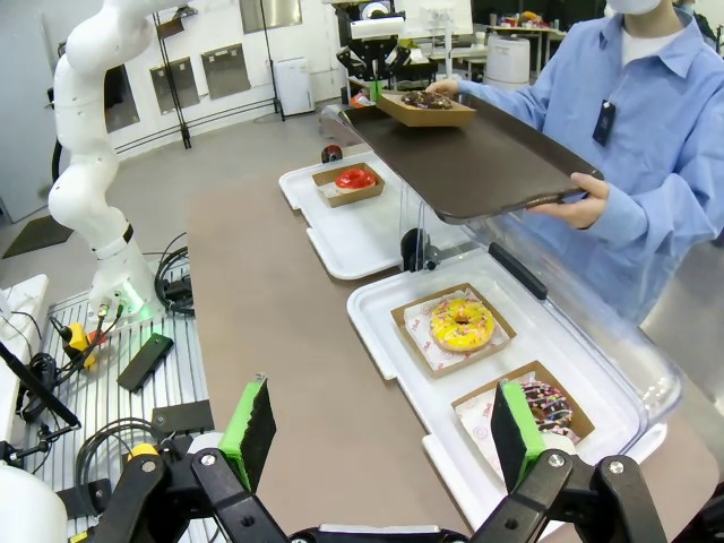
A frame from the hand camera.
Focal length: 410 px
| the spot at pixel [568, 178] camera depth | 51 centimeters. |
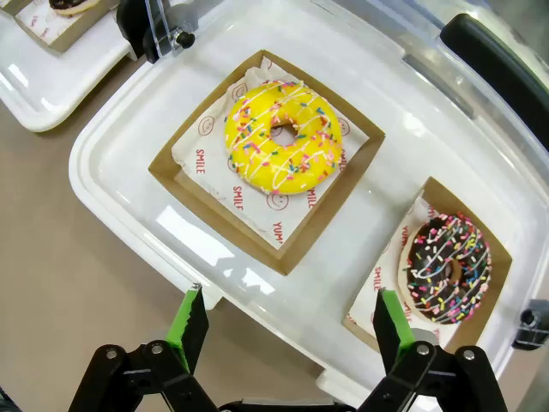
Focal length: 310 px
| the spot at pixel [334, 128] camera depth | 23 centimeters. |
